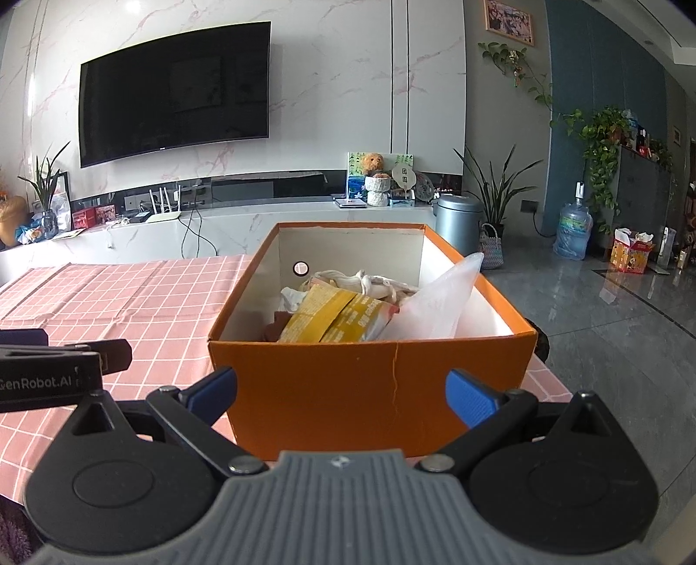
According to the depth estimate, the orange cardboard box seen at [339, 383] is nineteen centimetres from the camera.
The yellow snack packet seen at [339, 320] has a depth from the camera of twenty-five centimetres.
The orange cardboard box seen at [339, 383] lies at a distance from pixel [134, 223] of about one hundred seventy-nine centimetres.
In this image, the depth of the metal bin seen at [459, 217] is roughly one hundred fifty-one centimetres.
